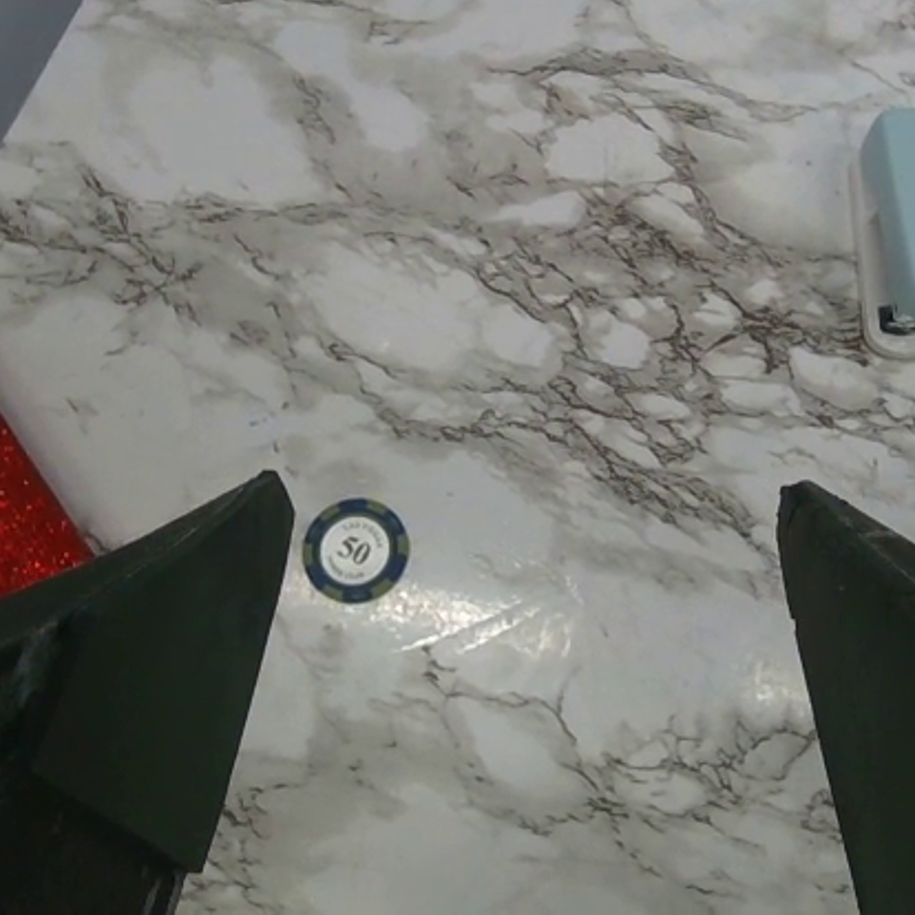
**Question:** What's the minimum gripper opening that fits around the poker chip?
**Answer:** about 3.9cm

**Question:** What distance is the poker chip from the camera at?
**Answer:** about 33.2cm

**Question:** what is distance of the blue stapler to the camera
**Answer:** about 34.1cm

